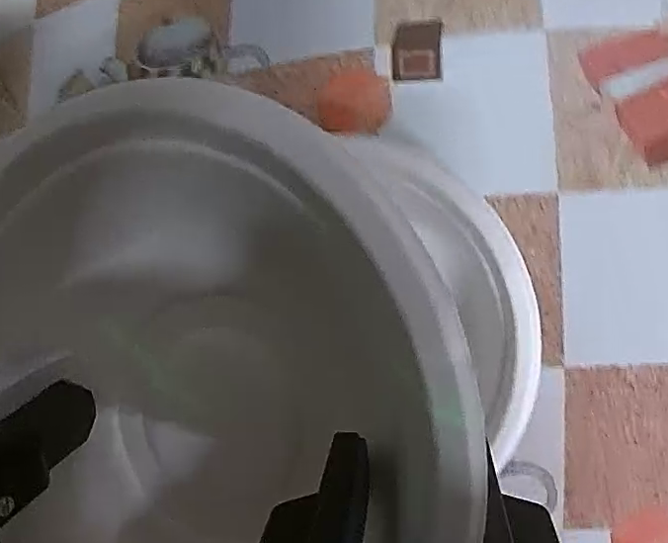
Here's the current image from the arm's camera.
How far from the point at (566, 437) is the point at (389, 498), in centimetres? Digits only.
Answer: 13
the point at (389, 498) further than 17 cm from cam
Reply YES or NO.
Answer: NO
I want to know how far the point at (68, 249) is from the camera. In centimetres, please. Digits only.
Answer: 14
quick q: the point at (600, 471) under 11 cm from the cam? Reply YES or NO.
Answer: NO
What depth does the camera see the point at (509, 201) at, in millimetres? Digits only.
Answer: 213
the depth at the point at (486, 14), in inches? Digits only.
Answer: 8
